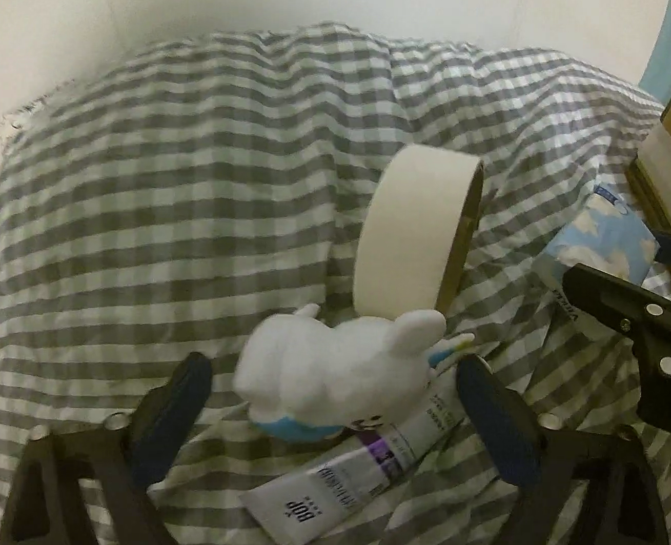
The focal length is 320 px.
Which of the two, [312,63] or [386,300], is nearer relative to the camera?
[386,300]

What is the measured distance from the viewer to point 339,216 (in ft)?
0.501

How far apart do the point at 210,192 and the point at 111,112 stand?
8.5cm

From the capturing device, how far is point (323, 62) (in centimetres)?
17.4

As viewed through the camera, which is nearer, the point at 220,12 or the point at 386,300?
the point at 386,300

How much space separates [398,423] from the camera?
107mm

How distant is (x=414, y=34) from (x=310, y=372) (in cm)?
30.3

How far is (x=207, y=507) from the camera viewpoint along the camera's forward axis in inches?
3.64

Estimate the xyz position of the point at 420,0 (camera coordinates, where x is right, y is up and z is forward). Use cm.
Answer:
(7.7, 24.5, 20.0)

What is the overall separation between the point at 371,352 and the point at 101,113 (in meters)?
0.184

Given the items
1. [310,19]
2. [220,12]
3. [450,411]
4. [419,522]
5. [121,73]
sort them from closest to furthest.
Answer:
[419,522]
[450,411]
[121,73]
[220,12]
[310,19]

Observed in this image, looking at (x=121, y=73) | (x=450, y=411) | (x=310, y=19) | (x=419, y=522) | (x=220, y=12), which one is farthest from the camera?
(x=310, y=19)

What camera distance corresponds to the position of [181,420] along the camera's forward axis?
7.7 centimetres

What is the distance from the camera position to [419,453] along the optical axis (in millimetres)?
104

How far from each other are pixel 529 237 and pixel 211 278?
6.68 inches

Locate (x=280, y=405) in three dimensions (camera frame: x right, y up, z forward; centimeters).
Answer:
(-1.6, -4.0, 8.8)

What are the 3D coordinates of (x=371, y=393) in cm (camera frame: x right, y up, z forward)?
(1.0, -3.5, 8.7)

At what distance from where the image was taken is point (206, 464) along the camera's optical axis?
103mm

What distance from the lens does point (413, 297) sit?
0.095 meters

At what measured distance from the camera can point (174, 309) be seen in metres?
0.125

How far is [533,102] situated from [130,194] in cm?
27.9

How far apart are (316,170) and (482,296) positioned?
0.342 feet

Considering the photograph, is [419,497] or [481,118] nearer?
[419,497]
